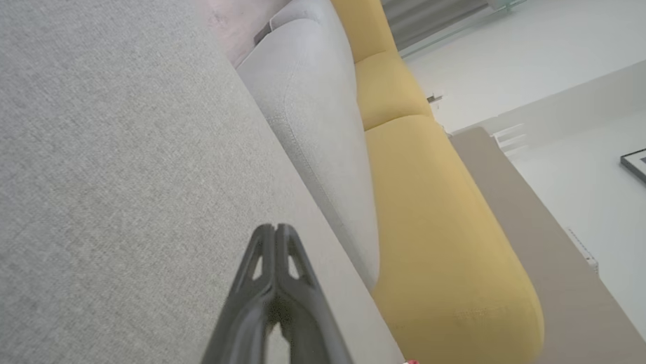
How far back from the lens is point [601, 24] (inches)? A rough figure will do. 92 in
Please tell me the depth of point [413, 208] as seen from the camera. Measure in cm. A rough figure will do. 117 cm
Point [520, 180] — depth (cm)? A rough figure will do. 154 cm
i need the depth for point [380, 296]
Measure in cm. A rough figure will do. 92 cm
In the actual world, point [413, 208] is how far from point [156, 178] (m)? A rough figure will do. 1.05 m
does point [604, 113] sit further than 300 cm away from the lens nope
